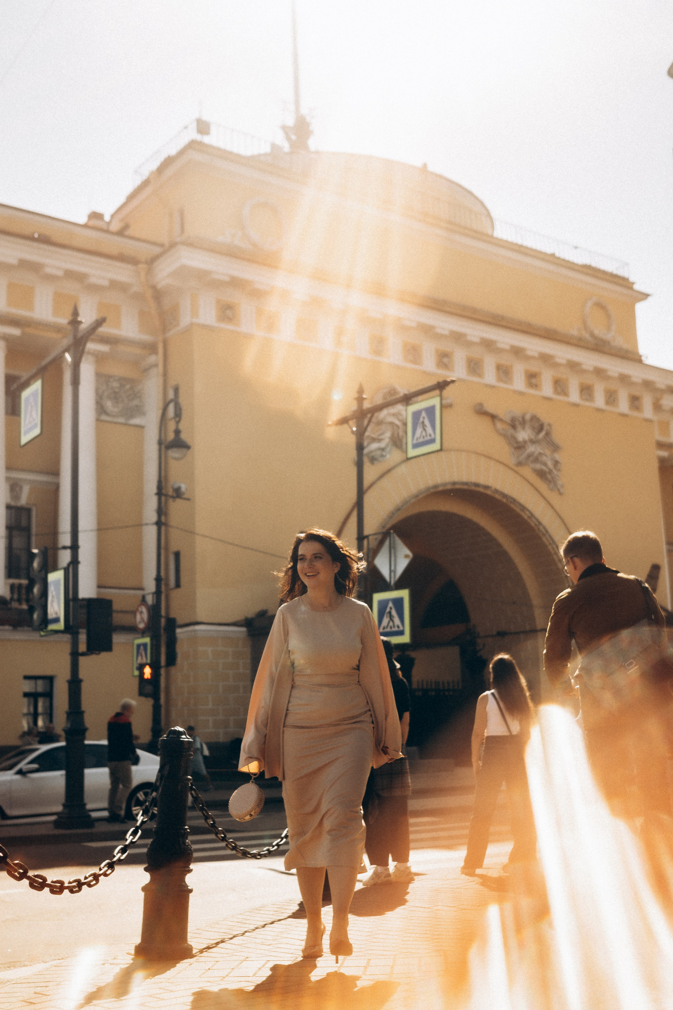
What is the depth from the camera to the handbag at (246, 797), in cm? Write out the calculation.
Edges: (230, 814), (262, 790)
Actual span parallel to the image plane ≈ 16.3 cm
Span in the image = sqrt((262 - 230)^2 + (814 - 790)^2) = 40 px
Focal length ≈ 1010 px
Depth = focal length * actual span / span in the image = 1010 * 16.3 / 40 = 411.6 cm
